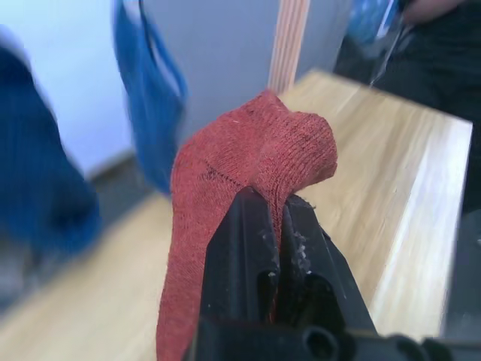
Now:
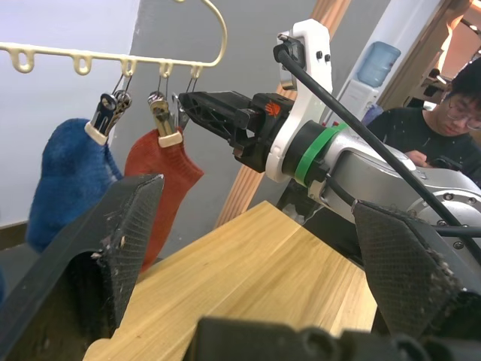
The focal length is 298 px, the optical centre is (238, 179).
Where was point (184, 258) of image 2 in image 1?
hidden
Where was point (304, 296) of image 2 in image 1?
[379, 150]
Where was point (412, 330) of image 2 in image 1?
on the gripper
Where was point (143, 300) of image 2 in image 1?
hidden
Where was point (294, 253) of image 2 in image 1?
[359, 112]
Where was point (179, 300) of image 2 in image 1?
hidden
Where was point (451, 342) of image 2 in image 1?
on the gripper
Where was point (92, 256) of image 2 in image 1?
on the gripper
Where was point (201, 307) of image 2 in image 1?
hidden
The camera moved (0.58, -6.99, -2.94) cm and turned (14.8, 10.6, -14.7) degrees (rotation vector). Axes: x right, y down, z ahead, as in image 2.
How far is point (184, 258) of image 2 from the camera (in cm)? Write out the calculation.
In image 1: hidden, so can't triangulate
Depth ~ 44.9 cm
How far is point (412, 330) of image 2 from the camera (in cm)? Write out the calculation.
In image 1: it moves with the camera, so can't triangulate
Depth ~ 7.0 cm
